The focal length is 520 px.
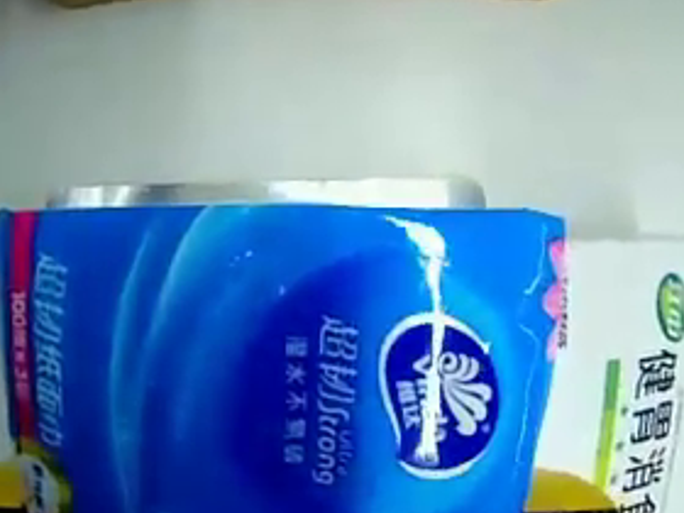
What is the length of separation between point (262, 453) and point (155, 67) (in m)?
0.109

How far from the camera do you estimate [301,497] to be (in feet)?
0.205

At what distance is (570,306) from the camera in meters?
0.116

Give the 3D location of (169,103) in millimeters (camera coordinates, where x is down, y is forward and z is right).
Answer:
(-41, 129, -45)

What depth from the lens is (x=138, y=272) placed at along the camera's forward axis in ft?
0.208

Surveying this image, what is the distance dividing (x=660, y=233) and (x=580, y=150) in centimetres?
4.5

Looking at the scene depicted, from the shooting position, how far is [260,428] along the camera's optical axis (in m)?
0.062

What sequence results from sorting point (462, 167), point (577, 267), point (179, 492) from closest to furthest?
point (179, 492) → point (577, 267) → point (462, 167)

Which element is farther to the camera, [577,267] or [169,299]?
[577,267]

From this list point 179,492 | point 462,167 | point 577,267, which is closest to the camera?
point 179,492

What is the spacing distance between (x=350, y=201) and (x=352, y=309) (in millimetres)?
73

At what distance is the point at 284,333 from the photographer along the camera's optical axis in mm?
63

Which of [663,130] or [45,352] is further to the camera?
[663,130]

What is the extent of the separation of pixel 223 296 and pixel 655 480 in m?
0.141

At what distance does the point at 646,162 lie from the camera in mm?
157

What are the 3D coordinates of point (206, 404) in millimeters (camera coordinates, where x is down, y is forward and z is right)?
(19, 62, -17)

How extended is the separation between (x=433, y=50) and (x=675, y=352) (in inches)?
4.46

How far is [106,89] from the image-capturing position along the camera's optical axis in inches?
4.94

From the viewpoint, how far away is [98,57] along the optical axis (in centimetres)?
12.5

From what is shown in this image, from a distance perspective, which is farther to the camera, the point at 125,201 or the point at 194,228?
the point at 125,201

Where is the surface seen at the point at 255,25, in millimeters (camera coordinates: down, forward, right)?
(-65, 133, -23)

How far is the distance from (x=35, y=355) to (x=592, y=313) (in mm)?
118

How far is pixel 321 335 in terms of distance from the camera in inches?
2.50
